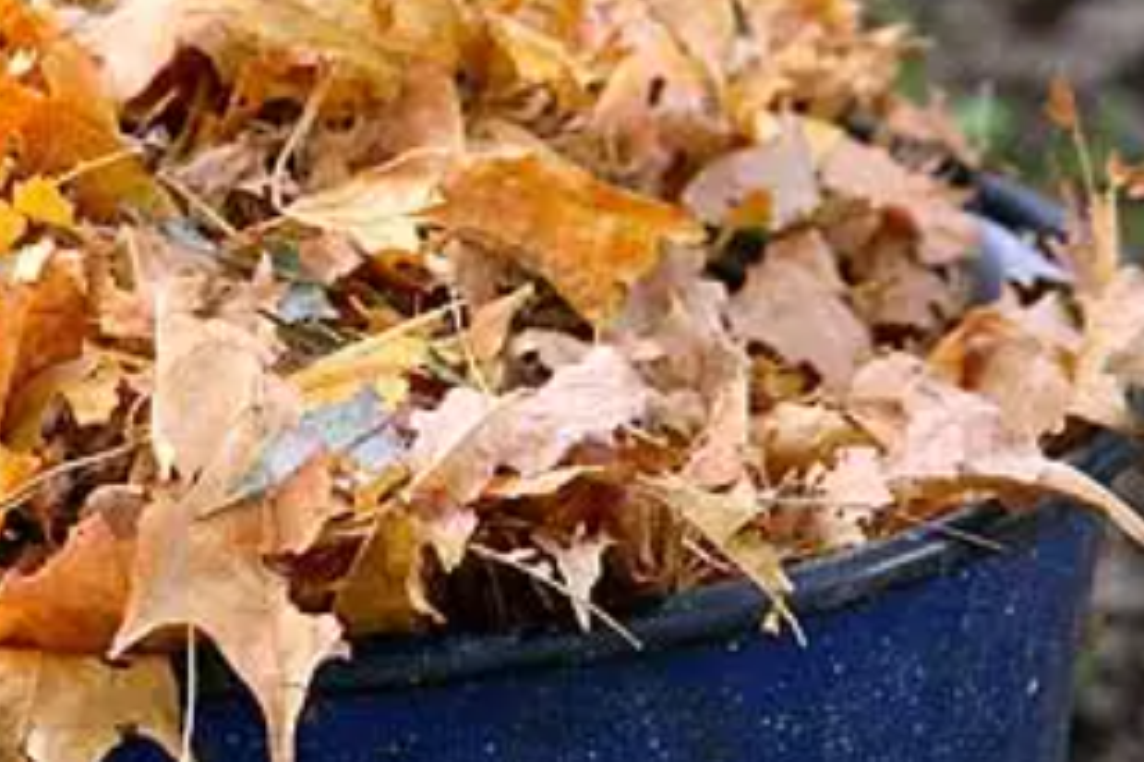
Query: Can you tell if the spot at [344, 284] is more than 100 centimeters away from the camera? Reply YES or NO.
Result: NO
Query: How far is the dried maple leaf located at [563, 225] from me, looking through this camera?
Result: About 73.8 centimeters
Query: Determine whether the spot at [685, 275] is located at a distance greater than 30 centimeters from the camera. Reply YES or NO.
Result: YES
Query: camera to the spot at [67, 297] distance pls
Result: About 69.7 centimeters
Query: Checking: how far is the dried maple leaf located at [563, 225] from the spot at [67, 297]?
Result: About 8.1 centimeters
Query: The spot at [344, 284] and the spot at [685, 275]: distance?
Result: About 5.4 centimeters
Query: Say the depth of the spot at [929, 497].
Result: About 71.1 centimeters
